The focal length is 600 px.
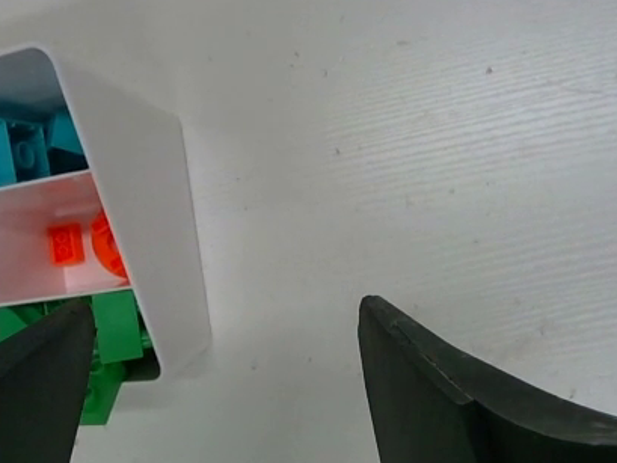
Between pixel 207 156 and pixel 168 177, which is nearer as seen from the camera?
pixel 168 177

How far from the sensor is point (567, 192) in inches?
12.25

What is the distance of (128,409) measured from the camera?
1.157 ft

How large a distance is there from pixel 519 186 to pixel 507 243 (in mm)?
30

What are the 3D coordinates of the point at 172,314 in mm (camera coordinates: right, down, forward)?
(-67, 41, 288)

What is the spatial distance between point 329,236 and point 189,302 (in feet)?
0.277

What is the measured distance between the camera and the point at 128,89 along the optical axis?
349 mm

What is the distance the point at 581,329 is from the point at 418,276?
0.083m

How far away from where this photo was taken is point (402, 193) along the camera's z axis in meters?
0.324

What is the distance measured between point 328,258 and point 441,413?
0.243 meters

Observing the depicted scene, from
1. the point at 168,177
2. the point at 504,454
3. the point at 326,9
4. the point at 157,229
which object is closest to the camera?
the point at 504,454

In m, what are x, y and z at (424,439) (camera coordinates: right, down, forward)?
(0.018, 0.033, 0.097)

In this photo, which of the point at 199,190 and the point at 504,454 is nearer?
the point at 504,454

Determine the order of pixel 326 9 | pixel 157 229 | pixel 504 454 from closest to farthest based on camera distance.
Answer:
pixel 504 454, pixel 157 229, pixel 326 9

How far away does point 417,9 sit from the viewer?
0.322 m

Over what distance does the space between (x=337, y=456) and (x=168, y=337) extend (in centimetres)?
12.4

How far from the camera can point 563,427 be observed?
2.85 inches

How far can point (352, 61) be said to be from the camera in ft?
1.075

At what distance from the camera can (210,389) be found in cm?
34.4

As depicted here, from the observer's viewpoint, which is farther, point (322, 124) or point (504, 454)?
point (322, 124)

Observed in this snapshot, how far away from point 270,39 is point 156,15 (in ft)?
0.238

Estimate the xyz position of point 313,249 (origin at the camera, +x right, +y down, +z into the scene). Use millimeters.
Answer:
(2, 10, 333)

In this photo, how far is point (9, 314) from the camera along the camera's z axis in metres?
0.269
